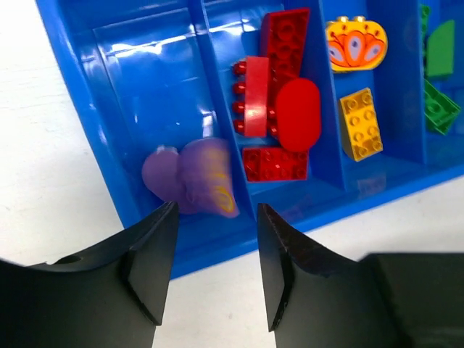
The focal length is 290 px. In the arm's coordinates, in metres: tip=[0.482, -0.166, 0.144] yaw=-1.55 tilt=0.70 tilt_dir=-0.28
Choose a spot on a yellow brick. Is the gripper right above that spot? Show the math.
Yellow brick: at (361, 141)
Spot straight below the gripper: (198, 179)
Error right in the image ≈ 0.163 m
Error up in the image ≈ 0.022 m
Image right, in the arm's axes = (cos(yaw), sin(yaw)) = (cos(-1.55), sin(-1.55)) = (0.021, -1.000)
Image up, in the arm's axes = (-sin(yaw), cos(yaw)) = (1.000, 0.021)
Move = error right · image right + error up · image up = 0.163 · (0.021, -1.000) + 0.022 · (1.000, 0.021) = (0.025, -0.163) m
Goal = tip + move = (0.482, -0.166) + (0.025, -0.163) = (0.507, -0.329) m
Distance to move = √(0.025² + (-0.163)²) = 0.165 m
Lined up (within 0.02 m)? 0.165 ≥ 0.02, so no
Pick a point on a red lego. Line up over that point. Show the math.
Red lego: at (266, 163)
Spot straight below the gripper: (198, 179)
Error right in the image ≈ 0.067 m
Error up in the image ≈ 0.004 m
Image right, in the arm's axes = (cos(yaw), sin(yaw)) = (cos(-1.55), sin(-1.55)) = (0.021, -1.000)
Image up, in the arm's axes = (-sin(yaw), cos(yaw)) = (1.000, 0.021)
Move = error right · image right + error up · image up = 0.067 · (0.021, -1.000) + 0.004 · (1.000, 0.021) = (0.005, -0.067) m
Goal = tip + move = (0.482, -0.166) + (0.005, -0.067) = (0.487, -0.233) m
Distance to move = √(0.005² + (-0.067)²) = 0.067 m
Lined up before moving (within 0.02 m)? 0.067 ≥ 0.02, so no
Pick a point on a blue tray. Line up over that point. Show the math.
Blue tray: at (146, 64)
Spot straight below the gripper: (198, 179)
Error right in the image ≈ -0.034 m
Error up in the image ≈ 0.089 m
Image right, in the arm's axes = (cos(yaw), sin(yaw)) = (cos(-1.55), sin(-1.55)) = (0.021, -1.000)
Image up, in the arm's axes = (-sin(yaw), cos(yaw)) = (1.000, 0.021)
Move = error right · image right + error up · image up = -0.034 · (0.021, -1.000) + 0.089 · (1.000, 0.021) = (0.088, 0.036) m
Goal = tip + move = (0.482, -0.166) + (0.088, 0.036) = (0.570, -0.130) m
Distance to move = √(0.088² + 0.036²) = 0.095 m
Lined up before moving (within 0.02 m)? 0.095 ≥ 0.02, so no
